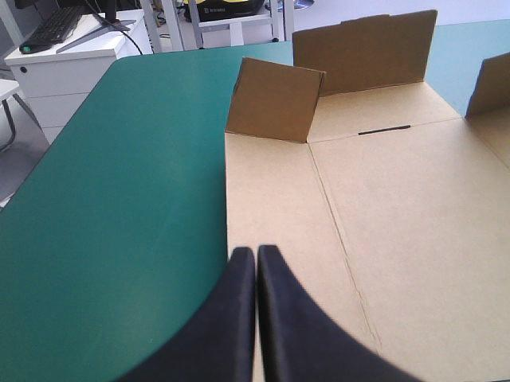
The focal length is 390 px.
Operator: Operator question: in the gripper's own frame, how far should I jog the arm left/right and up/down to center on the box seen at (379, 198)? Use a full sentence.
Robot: The sideways and vertical offset from the gripper's axis to the box seen at (379, 198) is 11.3 centimeters right and 7.4 centimeters down.
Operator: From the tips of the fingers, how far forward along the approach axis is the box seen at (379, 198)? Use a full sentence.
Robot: To be level with the box seen at (379, 198), the gripper must still advance 21.6 centimeters.
